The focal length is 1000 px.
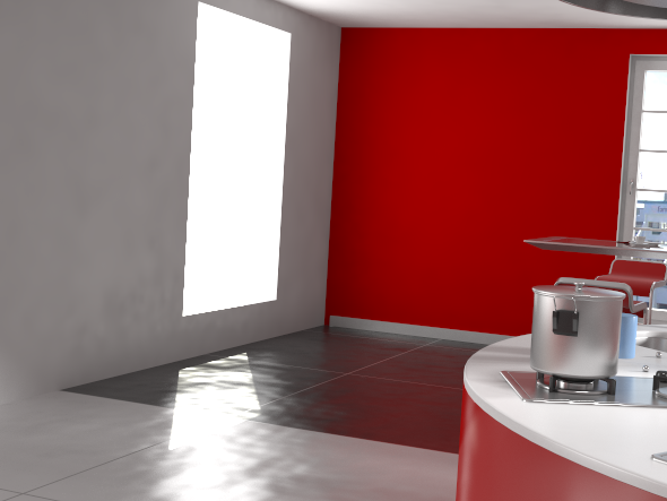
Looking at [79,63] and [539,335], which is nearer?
[539,335]

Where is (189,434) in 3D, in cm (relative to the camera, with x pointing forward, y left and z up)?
(496, 69, -89)

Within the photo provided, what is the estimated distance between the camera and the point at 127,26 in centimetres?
608

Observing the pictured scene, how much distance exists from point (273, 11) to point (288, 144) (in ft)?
3.42

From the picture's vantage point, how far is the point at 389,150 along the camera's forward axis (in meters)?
8.55

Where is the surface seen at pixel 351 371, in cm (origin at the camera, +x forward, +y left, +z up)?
(677, -12, -81)

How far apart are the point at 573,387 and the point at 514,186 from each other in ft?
20.4

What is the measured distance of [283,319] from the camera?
8174 mm

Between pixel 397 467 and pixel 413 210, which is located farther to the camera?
pixel 413 210

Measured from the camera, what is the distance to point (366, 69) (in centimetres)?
861

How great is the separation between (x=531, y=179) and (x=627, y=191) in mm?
771

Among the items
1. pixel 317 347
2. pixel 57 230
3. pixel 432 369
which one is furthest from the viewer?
pixel 317 347

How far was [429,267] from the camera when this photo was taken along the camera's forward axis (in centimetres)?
843

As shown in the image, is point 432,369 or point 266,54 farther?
point 266,54

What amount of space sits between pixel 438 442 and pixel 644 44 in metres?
4.10

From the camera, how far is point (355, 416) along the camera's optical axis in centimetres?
548

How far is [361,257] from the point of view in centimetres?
870

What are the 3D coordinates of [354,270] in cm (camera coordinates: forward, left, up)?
(873, -19, -18)

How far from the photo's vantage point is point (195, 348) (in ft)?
23.1

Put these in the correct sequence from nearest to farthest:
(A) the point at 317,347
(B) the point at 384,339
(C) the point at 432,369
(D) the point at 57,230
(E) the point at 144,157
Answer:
(D) the point at 57,230 < (E) the point at 144,157 < (C) the point at 432,369 < (A) the point at 317,347 < (B) the point at 384,339

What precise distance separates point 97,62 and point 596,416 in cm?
468

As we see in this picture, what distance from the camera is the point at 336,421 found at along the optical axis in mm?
5362
